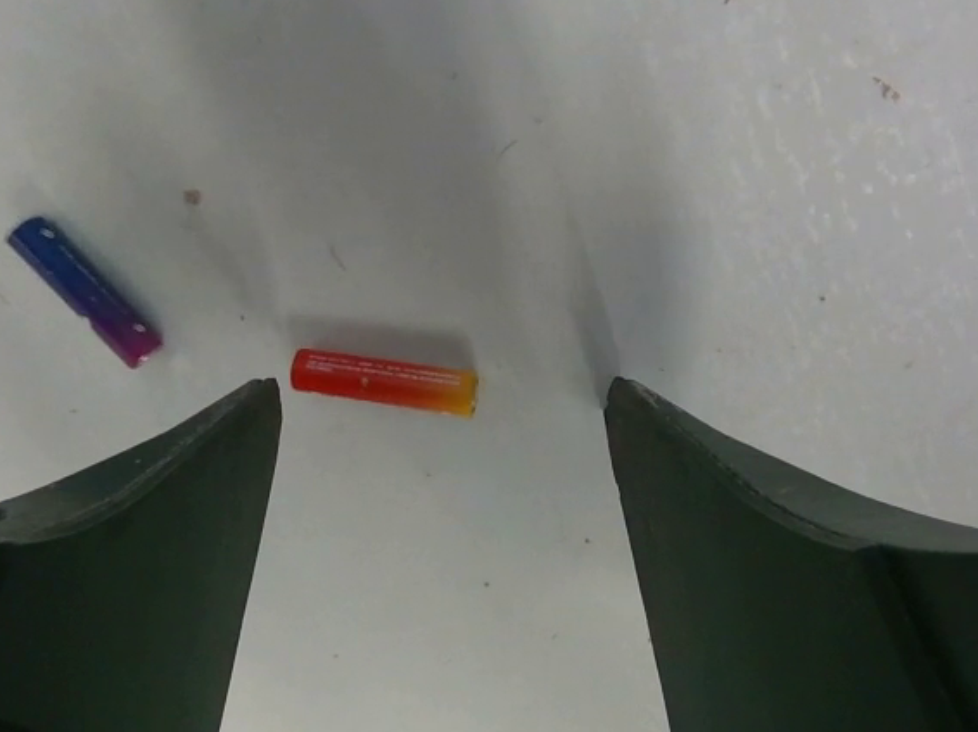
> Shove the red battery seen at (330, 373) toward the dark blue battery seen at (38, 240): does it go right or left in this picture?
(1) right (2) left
2
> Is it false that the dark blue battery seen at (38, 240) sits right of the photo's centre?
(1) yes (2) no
1
